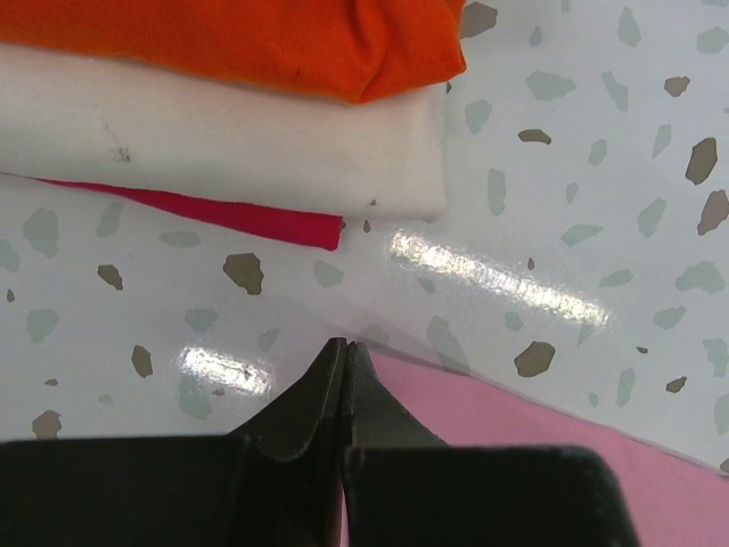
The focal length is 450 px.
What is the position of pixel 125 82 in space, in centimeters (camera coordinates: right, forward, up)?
(-7.1, 12.8, 5.6)

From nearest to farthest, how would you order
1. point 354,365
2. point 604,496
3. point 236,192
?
point 604,496 < point 354,365 < point 236,192

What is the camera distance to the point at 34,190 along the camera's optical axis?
0.18m

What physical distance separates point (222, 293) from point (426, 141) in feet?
0.34

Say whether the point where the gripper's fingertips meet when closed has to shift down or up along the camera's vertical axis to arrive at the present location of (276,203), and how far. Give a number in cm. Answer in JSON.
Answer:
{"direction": "up", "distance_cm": 4.9}

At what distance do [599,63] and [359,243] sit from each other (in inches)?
4.99

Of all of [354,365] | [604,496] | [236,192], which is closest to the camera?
[604,496]

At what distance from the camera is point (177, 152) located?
0.435ft

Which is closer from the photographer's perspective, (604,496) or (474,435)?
(604,496)

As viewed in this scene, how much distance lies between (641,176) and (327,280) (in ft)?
0.47

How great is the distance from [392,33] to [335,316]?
0.357 ft

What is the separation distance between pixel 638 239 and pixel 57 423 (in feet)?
0.86

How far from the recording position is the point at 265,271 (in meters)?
0.19

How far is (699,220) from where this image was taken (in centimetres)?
19.2

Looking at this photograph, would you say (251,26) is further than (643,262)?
No

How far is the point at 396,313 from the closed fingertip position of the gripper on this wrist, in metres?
0.05

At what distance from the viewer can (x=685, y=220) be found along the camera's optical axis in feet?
0.63

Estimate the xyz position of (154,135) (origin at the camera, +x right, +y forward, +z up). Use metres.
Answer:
(-0.064, 0.130, 0.042)

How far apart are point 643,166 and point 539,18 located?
0.08 meters

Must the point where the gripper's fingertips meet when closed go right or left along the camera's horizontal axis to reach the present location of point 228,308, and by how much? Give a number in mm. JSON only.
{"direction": "left", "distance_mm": 52}

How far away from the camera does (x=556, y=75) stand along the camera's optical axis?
185mm

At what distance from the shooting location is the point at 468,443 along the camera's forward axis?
0.20 meters

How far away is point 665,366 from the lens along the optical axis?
0.646 ft

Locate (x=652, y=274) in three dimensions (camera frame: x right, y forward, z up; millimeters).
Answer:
(123, 193, 1)

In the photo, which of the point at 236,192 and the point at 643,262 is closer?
the point at 236,192

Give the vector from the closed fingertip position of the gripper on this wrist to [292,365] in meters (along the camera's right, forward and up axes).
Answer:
(-0.026, 0.042, -0.013)

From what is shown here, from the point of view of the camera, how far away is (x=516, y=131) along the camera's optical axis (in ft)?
0.61
